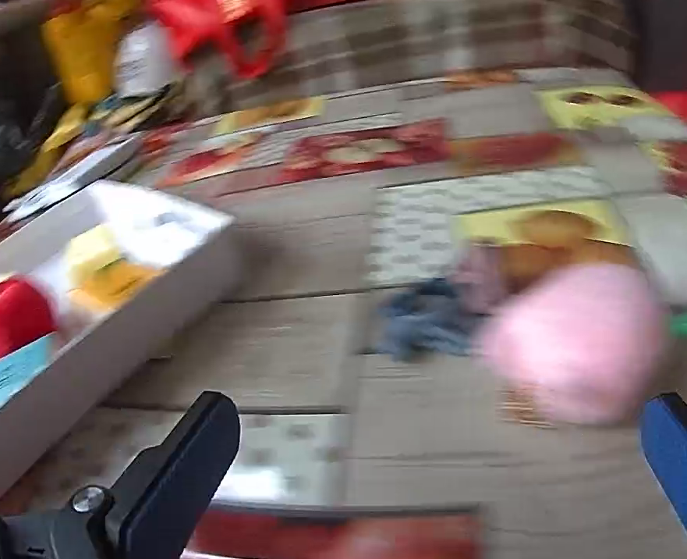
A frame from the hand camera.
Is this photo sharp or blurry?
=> Blurry, with motion blur
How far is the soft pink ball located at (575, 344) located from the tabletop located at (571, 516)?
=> 0.060 m
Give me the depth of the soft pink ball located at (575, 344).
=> 0.151 m
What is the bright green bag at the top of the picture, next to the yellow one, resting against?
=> The bag at the top next to the yellow one is red, not green, and it seems to be resting by a plaid surface.
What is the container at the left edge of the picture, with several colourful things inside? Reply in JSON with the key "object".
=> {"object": "white box"}
